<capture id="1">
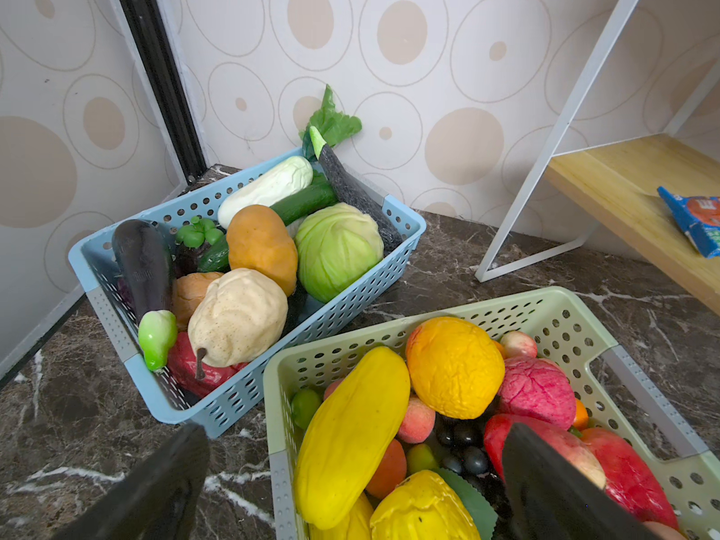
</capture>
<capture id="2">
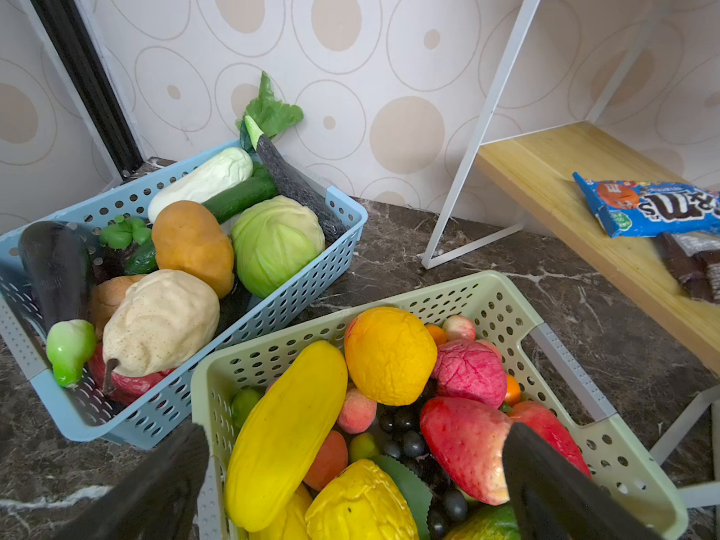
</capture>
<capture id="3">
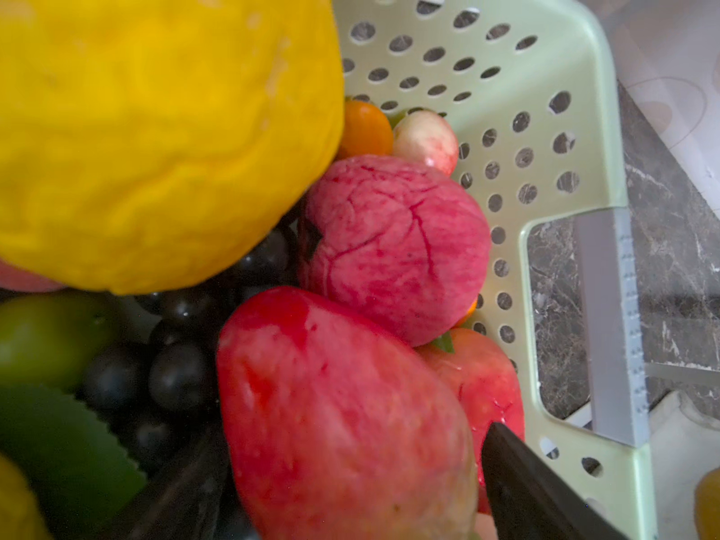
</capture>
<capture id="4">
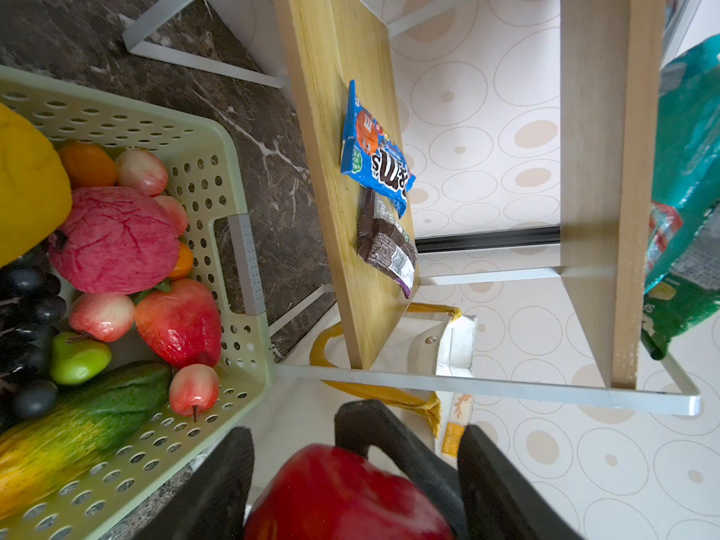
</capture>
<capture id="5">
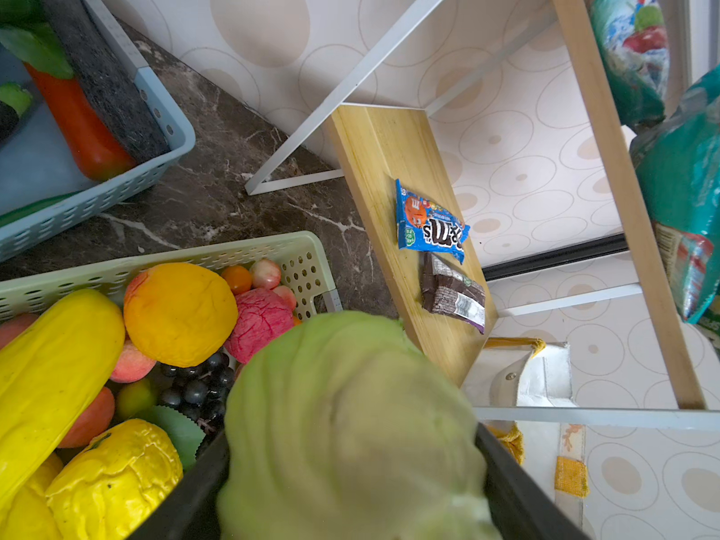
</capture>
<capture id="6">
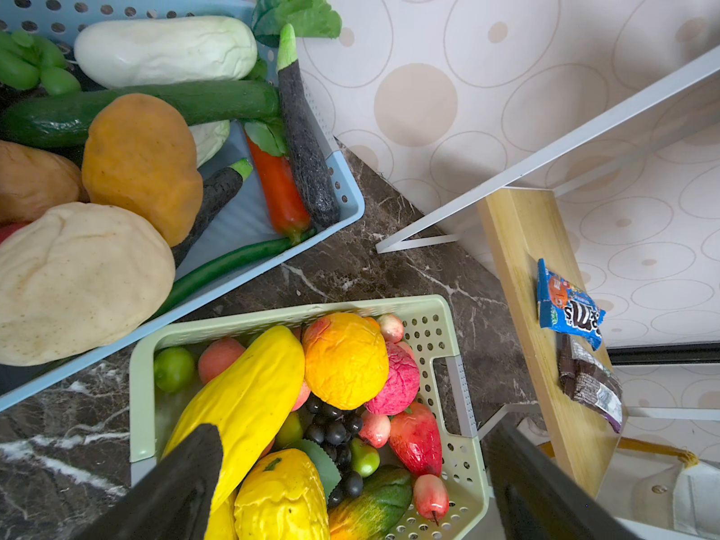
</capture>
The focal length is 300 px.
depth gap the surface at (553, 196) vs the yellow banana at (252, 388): 225 millimeters
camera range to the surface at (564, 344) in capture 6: 302 millimeters
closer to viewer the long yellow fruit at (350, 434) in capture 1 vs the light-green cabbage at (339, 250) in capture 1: the long yellow fruit
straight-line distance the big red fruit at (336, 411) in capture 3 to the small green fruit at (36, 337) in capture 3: 82 millimeters
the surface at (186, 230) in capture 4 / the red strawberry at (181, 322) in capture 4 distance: 82 millimeters
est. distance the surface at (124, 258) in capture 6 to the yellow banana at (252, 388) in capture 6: 104 millimeters
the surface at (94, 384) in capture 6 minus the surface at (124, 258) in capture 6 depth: 70 millimeters
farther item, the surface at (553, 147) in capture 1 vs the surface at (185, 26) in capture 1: the surface at (185, 26) in capture 1
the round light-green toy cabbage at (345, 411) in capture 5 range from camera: 66 millimeters
